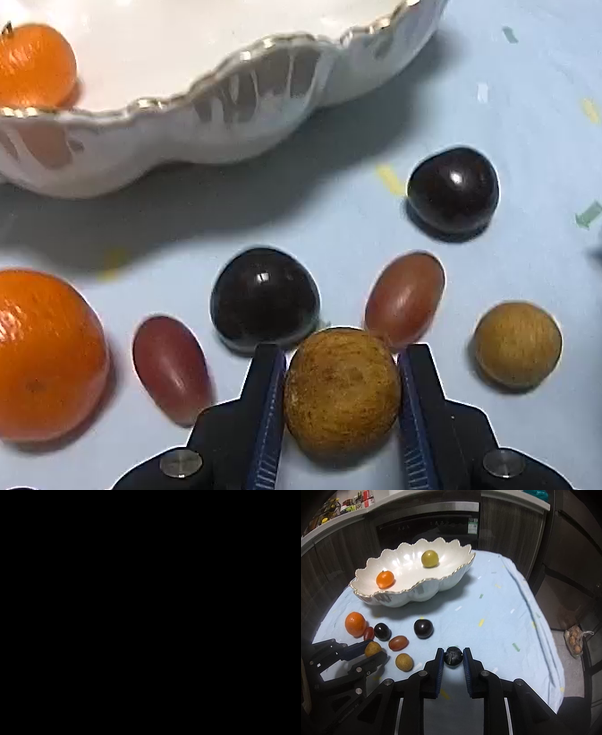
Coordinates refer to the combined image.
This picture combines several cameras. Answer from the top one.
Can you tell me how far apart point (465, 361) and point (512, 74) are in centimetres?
14.0

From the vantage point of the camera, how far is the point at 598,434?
121 mm

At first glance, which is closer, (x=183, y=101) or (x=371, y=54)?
(x=183, y=101)

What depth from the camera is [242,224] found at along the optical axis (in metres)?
0.174

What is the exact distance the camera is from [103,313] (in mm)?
156

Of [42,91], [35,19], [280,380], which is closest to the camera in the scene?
[280,380]

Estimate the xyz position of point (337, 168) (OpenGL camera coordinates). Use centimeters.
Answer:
(1.3, 2.6, -18.8)

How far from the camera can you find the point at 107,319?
6.07 inches

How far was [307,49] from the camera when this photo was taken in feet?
0.398

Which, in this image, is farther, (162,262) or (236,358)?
(162,262)

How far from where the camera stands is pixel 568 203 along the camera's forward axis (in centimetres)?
17.0

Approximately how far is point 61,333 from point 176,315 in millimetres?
41

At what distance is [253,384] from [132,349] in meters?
0.045

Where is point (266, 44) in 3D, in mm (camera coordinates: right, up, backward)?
(-8, 43, -114)

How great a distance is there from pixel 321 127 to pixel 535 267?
0.094 meters

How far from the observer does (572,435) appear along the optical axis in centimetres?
12.2

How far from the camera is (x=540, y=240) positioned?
16.2 cm
